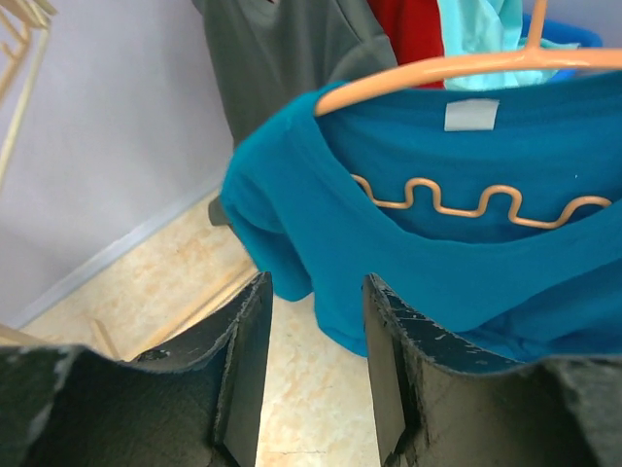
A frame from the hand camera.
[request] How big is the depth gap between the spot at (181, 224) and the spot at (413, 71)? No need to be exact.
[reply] 60 centimetres
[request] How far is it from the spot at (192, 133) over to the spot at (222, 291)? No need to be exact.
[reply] 32 centimetres
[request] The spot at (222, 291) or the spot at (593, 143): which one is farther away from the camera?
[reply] the spot at (222, 291)
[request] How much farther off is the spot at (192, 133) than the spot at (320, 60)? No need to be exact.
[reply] 45 centimetres
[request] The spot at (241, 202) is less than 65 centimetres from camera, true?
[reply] yes
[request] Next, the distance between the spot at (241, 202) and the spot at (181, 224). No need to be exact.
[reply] 53 centimetres
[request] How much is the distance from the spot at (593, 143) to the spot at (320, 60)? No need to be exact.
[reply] 19 centimetres
